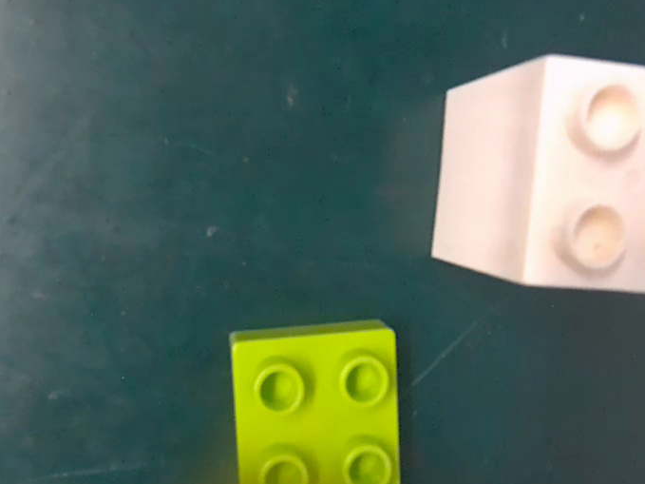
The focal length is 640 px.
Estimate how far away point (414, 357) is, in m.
0.141
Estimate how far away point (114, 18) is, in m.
0.126
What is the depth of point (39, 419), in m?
0.130
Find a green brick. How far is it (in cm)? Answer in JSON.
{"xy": [314, 375], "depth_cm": 12.2}
